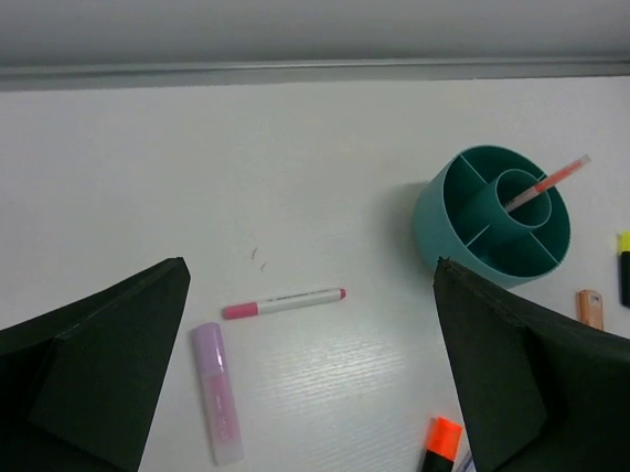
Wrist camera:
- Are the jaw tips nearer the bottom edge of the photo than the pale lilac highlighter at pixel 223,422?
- No.
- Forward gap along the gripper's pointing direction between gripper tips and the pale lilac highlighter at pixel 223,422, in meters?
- 0.020 meters from the fingertips.
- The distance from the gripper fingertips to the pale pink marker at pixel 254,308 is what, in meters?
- Looks like 0.286 meters.
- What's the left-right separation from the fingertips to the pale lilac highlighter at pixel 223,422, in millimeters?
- Roughly 82 millimeters to the left.
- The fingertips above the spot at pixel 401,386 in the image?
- Yes.
